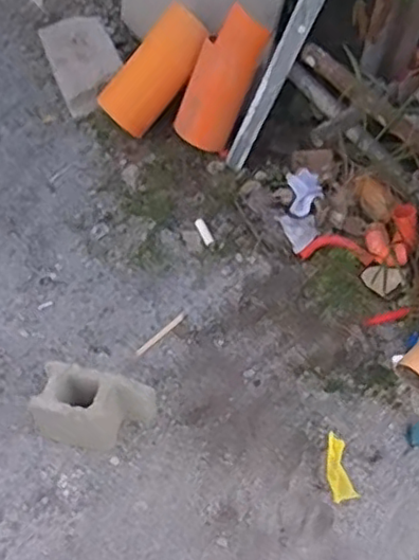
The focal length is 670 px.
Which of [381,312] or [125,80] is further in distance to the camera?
[125,80]

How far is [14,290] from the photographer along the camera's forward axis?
181.7 cm

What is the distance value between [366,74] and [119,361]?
0.99m

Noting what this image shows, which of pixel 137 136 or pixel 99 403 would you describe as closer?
pixel 99 403

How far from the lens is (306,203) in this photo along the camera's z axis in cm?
189.6

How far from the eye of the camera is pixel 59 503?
151.1 cm

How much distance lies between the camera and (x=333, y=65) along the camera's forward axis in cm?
181.5

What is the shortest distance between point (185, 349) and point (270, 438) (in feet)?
1.06

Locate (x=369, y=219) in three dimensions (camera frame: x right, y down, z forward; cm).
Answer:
(44.2, -16.1, 184.5)

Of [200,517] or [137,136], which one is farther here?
[137,136]

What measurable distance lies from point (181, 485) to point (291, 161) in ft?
3.23

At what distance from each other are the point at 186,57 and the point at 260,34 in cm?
25.8

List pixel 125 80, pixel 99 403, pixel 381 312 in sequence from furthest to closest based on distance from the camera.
pixel 125 80 → pixel 381 312 → pixel 99 403

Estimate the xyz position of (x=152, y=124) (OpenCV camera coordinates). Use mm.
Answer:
(-165, -453, 2047)

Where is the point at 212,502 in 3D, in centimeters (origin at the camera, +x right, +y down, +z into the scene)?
(0.6, 52.2, 151.4)

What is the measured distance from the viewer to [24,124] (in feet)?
6.86

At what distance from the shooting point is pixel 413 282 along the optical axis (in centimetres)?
178.2

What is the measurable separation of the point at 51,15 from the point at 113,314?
3.743 feet

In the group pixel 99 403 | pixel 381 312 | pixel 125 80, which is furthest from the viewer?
pixel 125 80

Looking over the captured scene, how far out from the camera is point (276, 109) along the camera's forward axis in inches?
81.64

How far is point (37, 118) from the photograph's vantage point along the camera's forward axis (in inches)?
82.51

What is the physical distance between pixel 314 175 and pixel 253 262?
31.8 cm

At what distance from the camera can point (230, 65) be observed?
1829 millimetres
